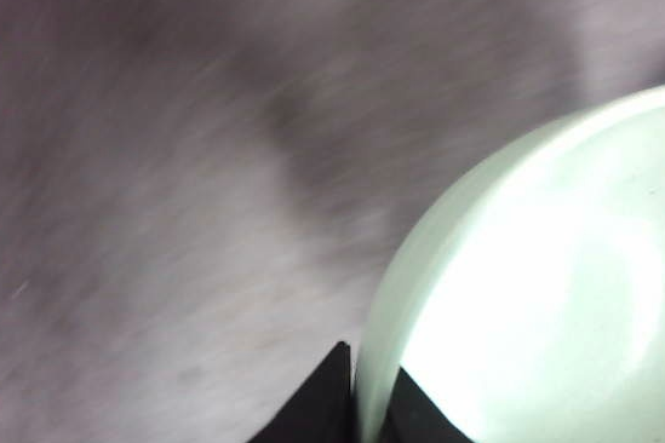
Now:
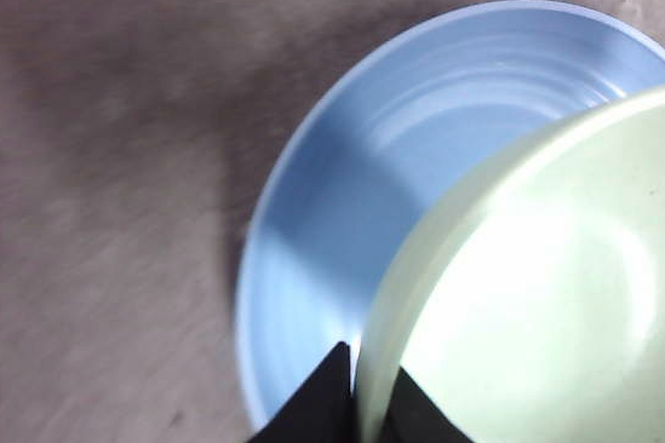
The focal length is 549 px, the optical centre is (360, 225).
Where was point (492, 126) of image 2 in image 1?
out of view
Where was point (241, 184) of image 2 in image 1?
hidden
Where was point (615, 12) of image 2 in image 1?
out of view
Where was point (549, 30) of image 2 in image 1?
out of view
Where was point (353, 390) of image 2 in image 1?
on the gripper
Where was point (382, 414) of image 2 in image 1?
on the gripper
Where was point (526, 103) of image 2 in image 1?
out of view
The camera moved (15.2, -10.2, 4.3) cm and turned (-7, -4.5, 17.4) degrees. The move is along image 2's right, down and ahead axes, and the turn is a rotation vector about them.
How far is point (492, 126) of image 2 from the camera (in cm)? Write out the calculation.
In image 1: out of view, so can't triangulate
Depth ~ 20.3 cm
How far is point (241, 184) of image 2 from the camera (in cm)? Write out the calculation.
In image 1: hidden, so can't triangulate
Depth ~ 18.5 cm
